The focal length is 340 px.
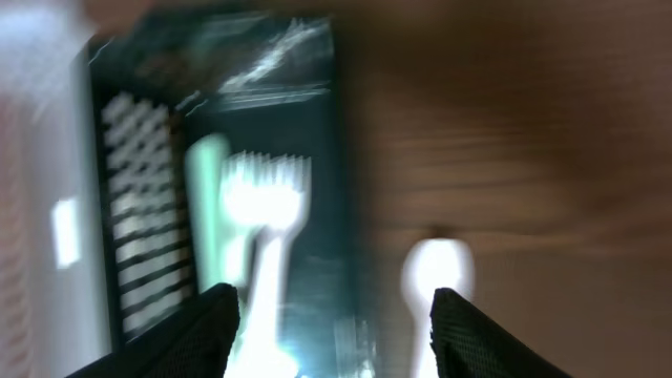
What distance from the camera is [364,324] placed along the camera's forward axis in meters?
0.241

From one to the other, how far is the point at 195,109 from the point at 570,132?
261 millimetres

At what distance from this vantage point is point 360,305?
24.1 cm

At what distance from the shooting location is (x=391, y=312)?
24.1cm

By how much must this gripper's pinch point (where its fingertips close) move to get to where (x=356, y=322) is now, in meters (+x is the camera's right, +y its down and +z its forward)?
(0.017, 0.061, 0.145)

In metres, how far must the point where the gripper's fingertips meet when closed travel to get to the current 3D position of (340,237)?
0.142

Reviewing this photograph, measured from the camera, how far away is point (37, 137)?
24.9cm

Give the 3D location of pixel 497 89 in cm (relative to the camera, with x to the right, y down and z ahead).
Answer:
(11.5, -6.8, 23.7)

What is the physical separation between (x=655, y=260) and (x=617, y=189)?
0.181ft

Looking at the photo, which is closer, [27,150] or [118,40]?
[118,40]

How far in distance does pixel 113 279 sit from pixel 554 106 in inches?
11.47

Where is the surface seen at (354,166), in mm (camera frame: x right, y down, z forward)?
(15, -15, 241)

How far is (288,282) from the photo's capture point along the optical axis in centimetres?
23.7

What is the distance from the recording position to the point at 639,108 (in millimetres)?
233

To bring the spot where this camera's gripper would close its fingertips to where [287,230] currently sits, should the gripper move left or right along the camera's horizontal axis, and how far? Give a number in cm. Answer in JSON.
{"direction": "left", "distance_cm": 3.1}

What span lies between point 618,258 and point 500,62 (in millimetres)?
159

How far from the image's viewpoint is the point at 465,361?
0.249 ft

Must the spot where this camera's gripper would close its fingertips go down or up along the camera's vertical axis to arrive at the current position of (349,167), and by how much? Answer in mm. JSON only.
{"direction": "up", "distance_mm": 49}

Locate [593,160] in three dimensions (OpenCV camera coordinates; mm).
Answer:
(181, -19, 235)

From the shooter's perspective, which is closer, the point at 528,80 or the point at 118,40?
the point at 118,40

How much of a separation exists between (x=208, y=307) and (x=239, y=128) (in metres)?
0.173

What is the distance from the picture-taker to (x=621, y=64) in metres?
0.233

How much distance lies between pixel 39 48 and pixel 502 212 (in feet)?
1.160

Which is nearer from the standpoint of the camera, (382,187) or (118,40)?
(118,40)

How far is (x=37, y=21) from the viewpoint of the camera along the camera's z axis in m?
0.247
